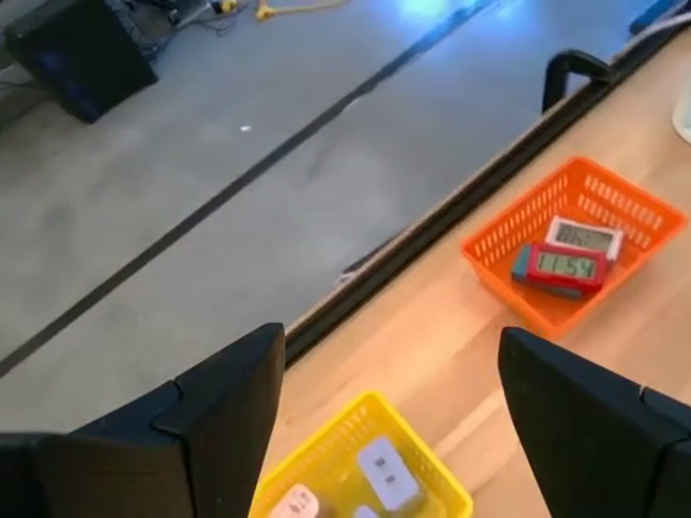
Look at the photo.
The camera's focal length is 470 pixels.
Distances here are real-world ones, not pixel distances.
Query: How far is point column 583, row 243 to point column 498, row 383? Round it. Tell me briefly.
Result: Roughly 15 centimetres.
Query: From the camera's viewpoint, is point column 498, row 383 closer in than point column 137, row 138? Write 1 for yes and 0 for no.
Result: 1
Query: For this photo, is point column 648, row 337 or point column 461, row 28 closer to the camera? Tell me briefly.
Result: point column 648, row 337
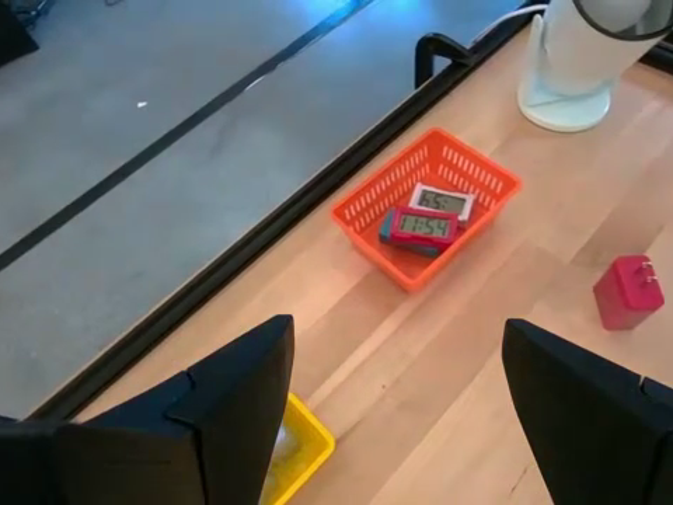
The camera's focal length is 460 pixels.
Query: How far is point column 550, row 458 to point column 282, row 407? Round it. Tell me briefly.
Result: Roughly 5 centimetres.
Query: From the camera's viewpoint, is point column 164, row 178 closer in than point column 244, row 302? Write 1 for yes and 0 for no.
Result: 0
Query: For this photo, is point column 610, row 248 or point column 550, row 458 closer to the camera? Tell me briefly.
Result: point column 550, row 458
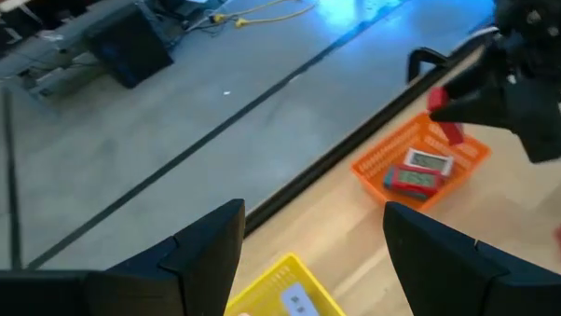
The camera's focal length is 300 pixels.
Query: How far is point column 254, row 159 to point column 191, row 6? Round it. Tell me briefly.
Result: Roughly 217 centimetres.
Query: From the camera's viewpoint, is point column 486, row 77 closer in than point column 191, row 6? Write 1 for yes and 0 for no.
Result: 1
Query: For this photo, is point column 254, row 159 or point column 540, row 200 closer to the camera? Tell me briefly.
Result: point column 540, row 200
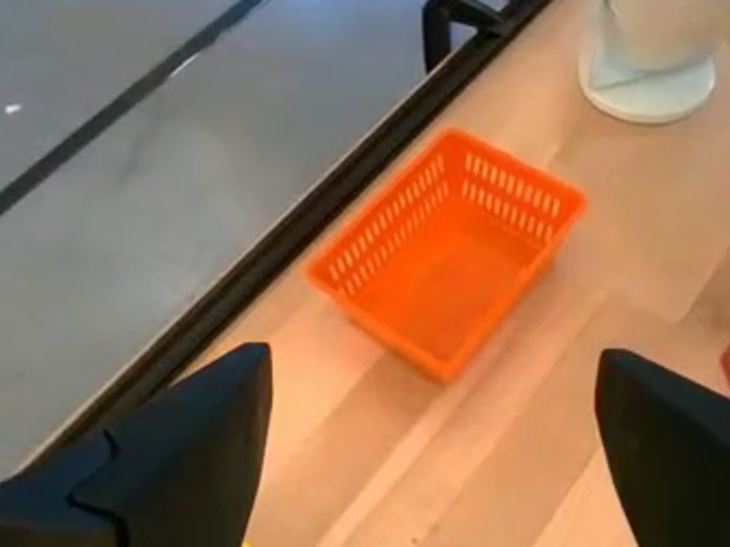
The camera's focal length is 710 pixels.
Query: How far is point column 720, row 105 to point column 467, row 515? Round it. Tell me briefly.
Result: Roughly 38 centimetres.
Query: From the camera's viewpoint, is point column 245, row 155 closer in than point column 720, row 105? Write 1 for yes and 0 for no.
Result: 0
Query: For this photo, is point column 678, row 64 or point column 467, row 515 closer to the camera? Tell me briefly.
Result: point column 467, row 515
